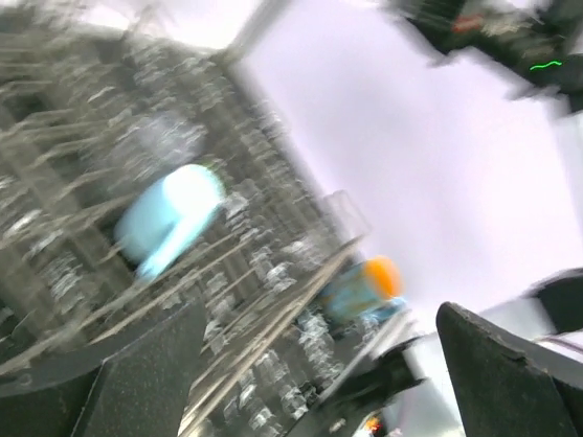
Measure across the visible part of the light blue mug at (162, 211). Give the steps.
Actual size ~ 7.9 cm
Opposite edges: (143, 192), (193, 242)
Size in the image = sqrt((193 - 143)**2 + (242 - 192)**2) = 71 px
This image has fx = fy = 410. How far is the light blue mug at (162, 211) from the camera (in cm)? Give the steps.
Depth = focal length * actual size / size in the image = 410 * 7.9 / 71 = 45.6 cm
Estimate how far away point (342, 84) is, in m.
0.88
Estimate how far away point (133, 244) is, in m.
0.48
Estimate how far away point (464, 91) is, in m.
0.77
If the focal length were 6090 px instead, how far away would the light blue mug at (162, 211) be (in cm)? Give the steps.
Depth = focal length * actual size / size in the image = 6090 * 7.9 / 71 = 677.6 cm
